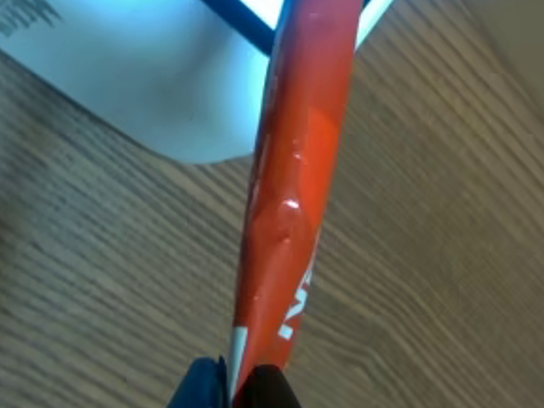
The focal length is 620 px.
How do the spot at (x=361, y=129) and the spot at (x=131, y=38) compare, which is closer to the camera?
The spot at (x=131, y=38)

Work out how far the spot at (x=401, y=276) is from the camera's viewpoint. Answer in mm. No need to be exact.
276 mm

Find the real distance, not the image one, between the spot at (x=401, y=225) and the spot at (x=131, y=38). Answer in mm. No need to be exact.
166 mm

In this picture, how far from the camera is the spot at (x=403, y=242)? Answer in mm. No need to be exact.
276 mm

